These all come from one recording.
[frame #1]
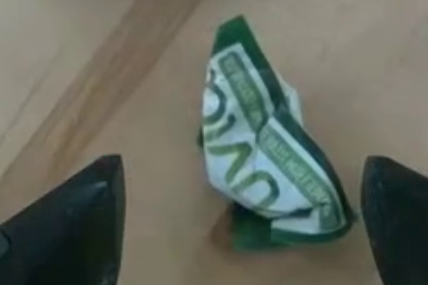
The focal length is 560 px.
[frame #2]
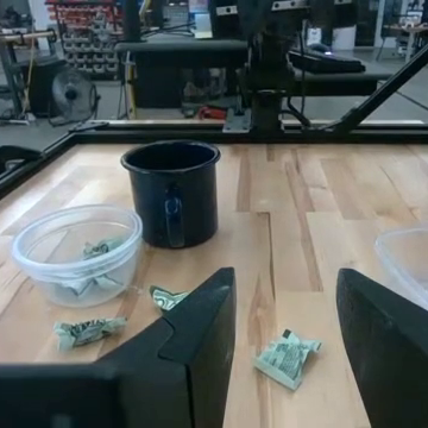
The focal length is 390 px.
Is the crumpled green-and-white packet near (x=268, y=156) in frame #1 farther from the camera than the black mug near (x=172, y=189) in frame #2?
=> no
